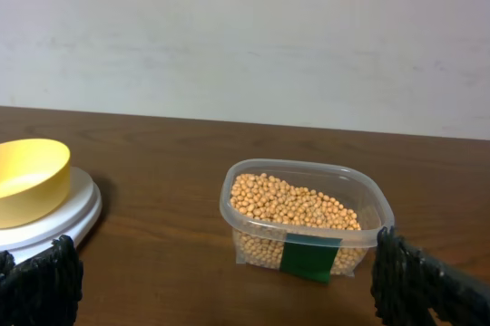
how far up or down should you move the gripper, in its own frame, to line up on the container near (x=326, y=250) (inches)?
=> down by 4.1in
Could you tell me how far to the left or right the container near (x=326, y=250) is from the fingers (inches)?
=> right by 3.5in
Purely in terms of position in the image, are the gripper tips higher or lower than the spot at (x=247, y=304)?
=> higher
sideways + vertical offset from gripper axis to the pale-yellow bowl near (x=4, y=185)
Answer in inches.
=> left by 9.5in, then down by 3.4in
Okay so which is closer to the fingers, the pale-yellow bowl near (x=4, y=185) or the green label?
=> the green label
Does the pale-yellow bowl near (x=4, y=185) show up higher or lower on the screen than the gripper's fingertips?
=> higher
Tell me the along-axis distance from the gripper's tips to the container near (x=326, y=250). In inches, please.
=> 5.0in
